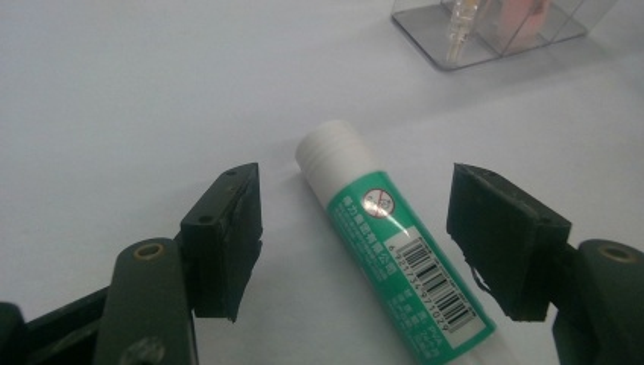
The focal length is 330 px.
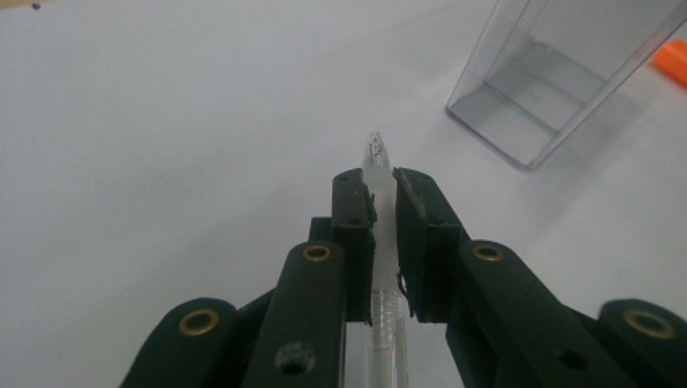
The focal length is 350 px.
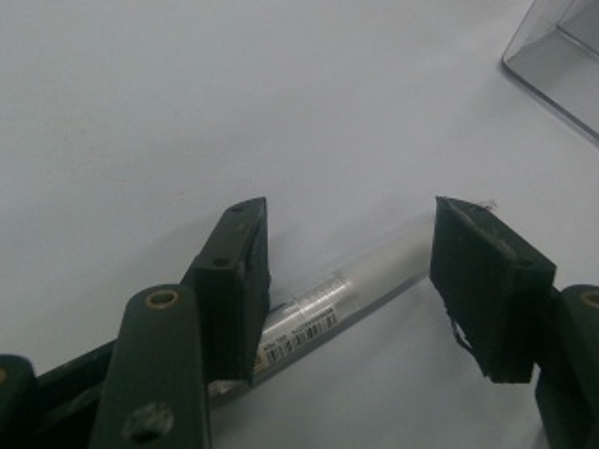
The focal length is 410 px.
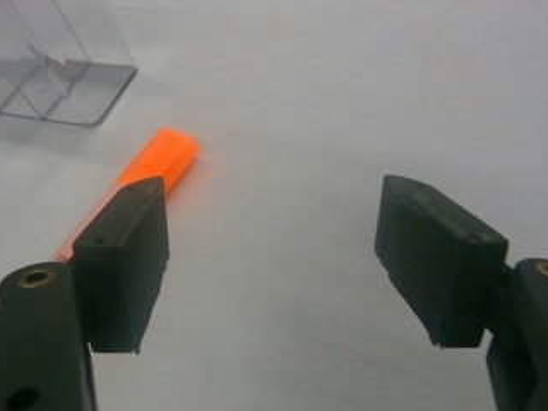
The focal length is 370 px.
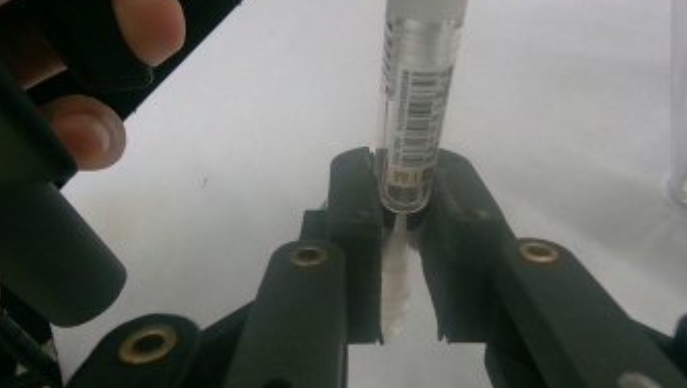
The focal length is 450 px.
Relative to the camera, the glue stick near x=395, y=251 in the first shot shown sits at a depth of 97 millimeters.
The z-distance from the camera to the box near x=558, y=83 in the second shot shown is 231 millimeters.
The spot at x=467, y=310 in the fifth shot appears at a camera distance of 80 millimeters.
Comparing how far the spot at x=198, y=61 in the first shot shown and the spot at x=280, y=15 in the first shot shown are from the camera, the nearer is the spot at x=198, y=61 in the first shot shown.
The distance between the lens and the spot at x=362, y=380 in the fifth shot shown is 158 millimeters.
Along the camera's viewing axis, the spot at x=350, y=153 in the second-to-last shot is 191 millimeters out.
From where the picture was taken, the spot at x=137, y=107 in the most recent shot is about 362 millimeters away.
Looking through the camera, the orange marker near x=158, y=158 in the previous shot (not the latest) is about 182 millimeters away.
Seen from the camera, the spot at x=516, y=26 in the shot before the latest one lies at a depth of 233 millimeters.
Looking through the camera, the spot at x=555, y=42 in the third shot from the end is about 166 millimeters away.
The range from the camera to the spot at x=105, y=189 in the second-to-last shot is 194 millimeters.
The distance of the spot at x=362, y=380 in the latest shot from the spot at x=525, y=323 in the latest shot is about 109 millimeters.
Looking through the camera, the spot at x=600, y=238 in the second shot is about 165 millimeters away.
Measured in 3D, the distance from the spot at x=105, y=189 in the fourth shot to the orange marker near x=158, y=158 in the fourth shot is 38 millimeters.
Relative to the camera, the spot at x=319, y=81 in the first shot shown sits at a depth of 168 millimeters.
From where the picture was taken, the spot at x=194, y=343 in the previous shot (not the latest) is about 146 millimeters away.
